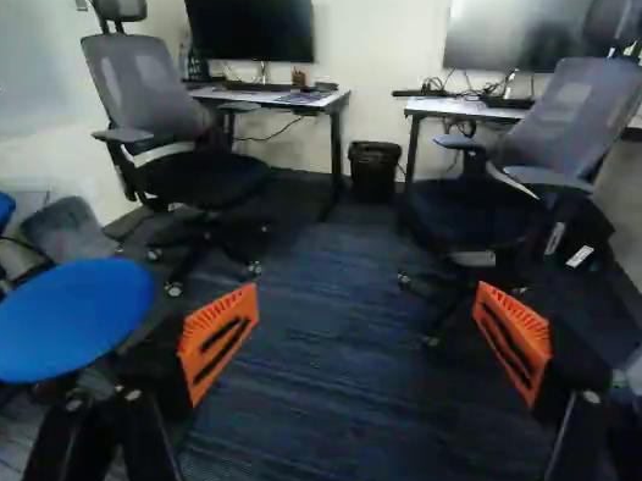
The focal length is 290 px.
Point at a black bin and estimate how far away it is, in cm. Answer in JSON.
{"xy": [375, 167], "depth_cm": 203.4}
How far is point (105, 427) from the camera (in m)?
0.099
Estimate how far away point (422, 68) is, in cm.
187.6
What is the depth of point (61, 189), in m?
1.439
